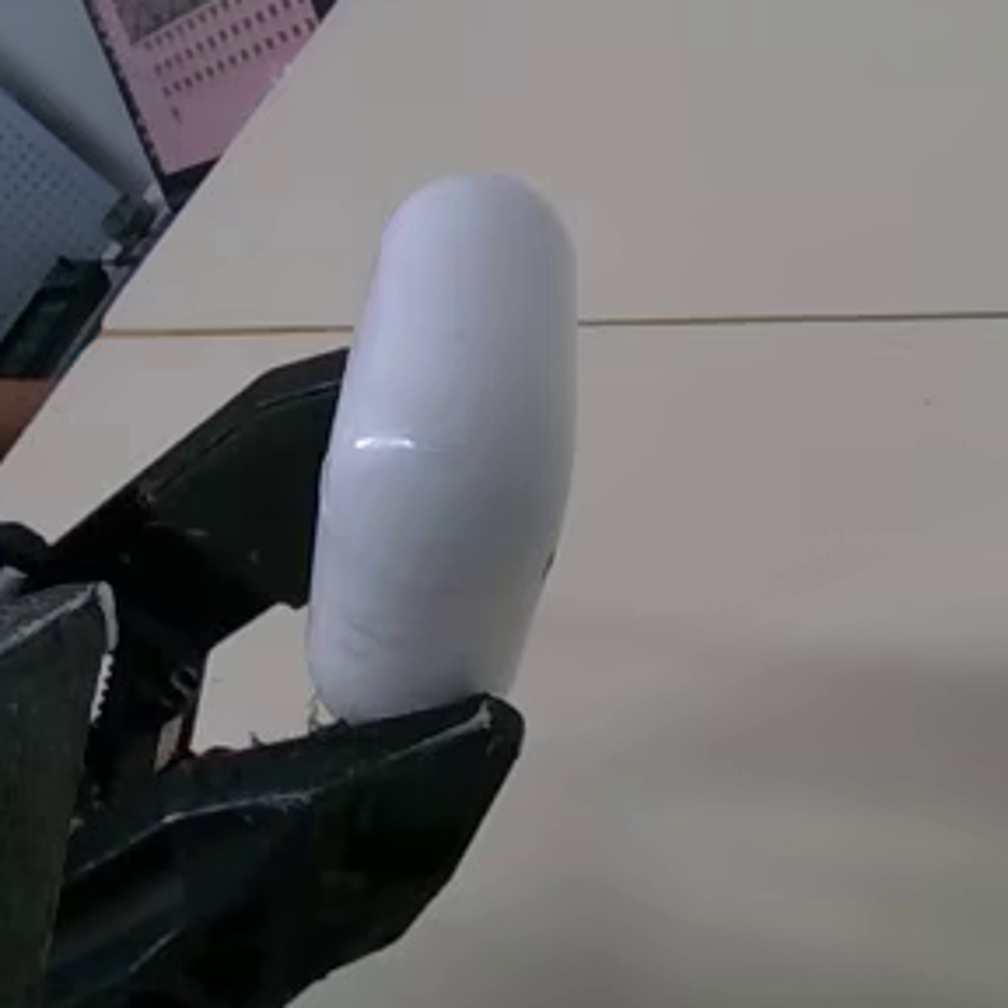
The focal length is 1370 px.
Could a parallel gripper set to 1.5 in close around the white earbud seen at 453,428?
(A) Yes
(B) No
A

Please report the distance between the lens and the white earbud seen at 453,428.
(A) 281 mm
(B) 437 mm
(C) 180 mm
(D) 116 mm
D

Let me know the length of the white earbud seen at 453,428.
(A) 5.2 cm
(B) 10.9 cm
A

